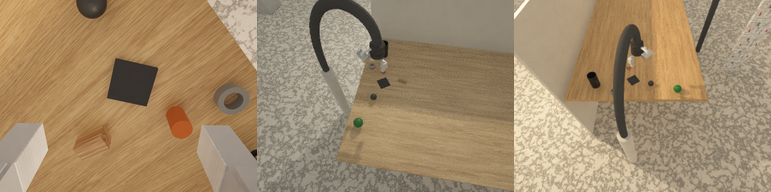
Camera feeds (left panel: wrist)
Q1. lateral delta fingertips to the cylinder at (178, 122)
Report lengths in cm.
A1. 8.6 centimeters right.

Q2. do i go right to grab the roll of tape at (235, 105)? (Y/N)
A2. Y.

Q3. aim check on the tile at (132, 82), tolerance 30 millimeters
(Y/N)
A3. N.

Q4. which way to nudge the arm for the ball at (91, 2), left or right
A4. Left.

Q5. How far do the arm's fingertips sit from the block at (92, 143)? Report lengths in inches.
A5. 10.0 inches.

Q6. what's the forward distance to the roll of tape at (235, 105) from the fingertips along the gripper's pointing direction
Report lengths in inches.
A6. 8.6 inches.

